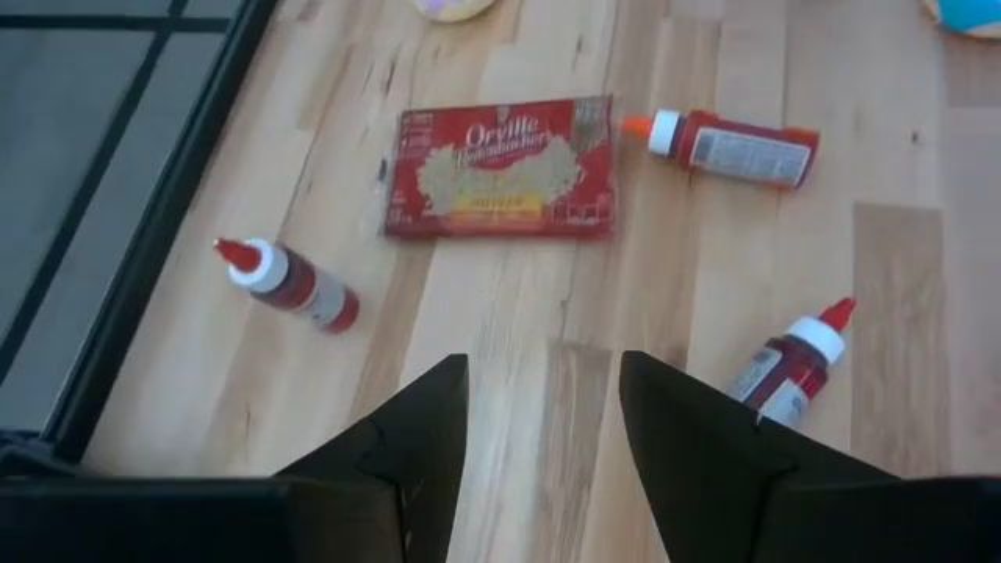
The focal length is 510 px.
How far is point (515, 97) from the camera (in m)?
0.390
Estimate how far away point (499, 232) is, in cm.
34.3
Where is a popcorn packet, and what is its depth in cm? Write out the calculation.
Position in the image: (501, 168)
Endpoints: (392, 168), (611, 166)
Size in pixels = sqrt((611 - 392)^2 + (168 - 166)^2) = 219 px
Physical size: about 15.8 cm
Depth = focal length * physical size / size in pixels = 510 * 15.8 / 219 = 36.8 cm
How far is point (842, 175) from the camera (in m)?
0.318
